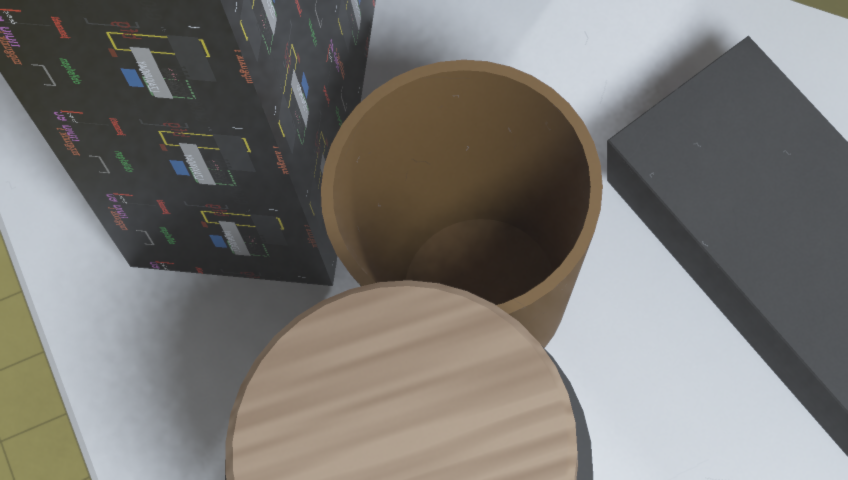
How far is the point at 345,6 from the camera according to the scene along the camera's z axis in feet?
1.837

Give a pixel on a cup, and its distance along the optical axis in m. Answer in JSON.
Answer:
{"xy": [467, 188], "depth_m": 0.565}

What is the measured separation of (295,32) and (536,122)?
0.230 feet

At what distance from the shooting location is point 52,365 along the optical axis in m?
0.583

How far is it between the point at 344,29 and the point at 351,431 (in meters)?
0.162

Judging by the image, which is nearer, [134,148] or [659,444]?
[134,148]

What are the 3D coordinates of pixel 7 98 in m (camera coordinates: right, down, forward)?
(-0.127, -0.043, 0.613)

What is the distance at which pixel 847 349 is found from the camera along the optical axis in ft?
1.742

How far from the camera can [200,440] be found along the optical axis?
0.570 metres

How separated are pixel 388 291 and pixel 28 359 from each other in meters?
1.061

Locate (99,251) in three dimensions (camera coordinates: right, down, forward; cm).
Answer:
(-9.6, 0.3, 59.3)

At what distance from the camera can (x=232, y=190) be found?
51.7cm

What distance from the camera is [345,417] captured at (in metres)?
0.436

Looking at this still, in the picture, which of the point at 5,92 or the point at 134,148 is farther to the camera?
the point at 5,92

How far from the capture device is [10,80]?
466 millimetres

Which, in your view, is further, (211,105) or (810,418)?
(810,418)

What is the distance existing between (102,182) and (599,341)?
148 millimetres

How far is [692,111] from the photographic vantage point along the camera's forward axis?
55.8 centimetres
